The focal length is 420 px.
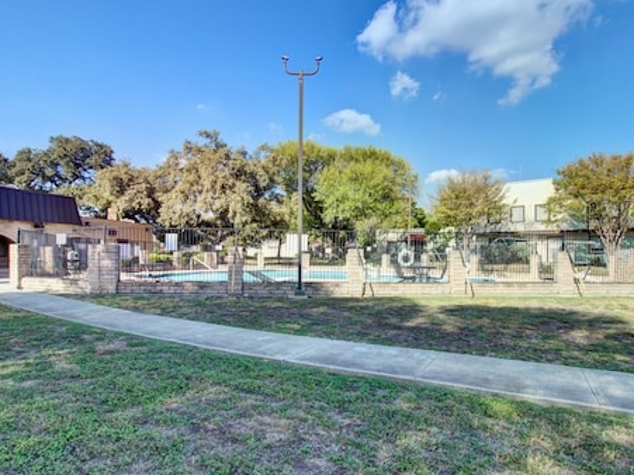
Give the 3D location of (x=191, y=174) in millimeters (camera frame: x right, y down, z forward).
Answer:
(-8188, -4063, 27586)

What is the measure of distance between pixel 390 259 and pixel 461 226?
19194 mm

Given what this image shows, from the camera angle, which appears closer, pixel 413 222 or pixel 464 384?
pixel 464 384

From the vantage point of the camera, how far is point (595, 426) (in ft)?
11.6

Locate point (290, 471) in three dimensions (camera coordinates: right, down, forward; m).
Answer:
(-0.18, 1.58, 2.76)

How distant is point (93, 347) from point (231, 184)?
21.7 meters

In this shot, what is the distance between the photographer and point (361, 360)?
551 cm

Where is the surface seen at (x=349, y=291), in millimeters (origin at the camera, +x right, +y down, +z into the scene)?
(1025, 1727, 13210)

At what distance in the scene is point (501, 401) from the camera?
412cm

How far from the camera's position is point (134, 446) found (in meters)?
3.08

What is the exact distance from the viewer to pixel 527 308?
35.4ft

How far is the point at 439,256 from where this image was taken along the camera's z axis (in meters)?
16.5

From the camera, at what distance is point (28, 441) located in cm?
310

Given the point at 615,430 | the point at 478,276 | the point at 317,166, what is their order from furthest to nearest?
the point at 317,166
the point at 478,276
the point at 615,430

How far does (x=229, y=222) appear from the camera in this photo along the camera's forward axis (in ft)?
90.4

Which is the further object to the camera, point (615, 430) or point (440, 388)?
point (440, 388)

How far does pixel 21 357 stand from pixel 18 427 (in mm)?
2570

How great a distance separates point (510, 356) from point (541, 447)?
114 inches

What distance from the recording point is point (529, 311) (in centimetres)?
1028

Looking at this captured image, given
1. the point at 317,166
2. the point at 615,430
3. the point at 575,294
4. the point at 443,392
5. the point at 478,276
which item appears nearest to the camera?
the point at 615,430

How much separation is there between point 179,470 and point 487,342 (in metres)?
5.44

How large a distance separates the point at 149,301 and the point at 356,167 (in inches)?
977

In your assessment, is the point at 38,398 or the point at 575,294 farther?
the point at 575,294
